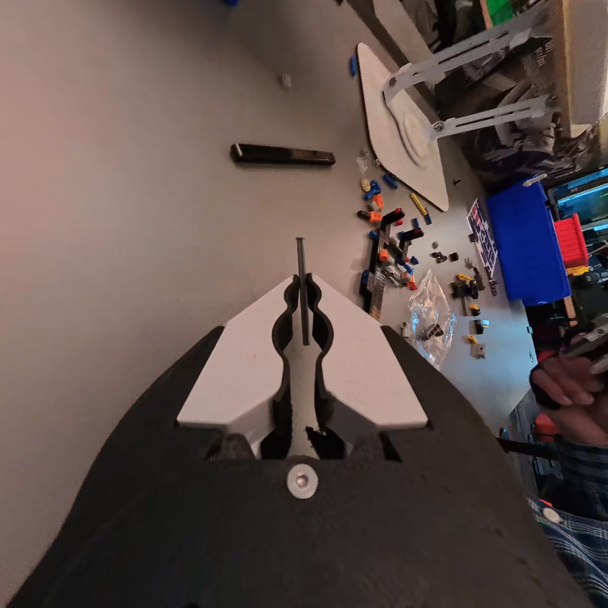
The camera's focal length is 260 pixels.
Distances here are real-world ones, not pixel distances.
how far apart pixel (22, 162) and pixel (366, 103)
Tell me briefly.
Close to 0.313 m.
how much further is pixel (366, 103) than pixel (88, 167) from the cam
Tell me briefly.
Pixel (366, 103) is farther by 0.179 m.
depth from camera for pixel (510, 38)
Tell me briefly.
It's about 0.224 m away.
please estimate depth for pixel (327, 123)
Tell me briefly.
About 0.236 m from the camera.
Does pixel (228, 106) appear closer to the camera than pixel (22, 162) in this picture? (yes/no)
No
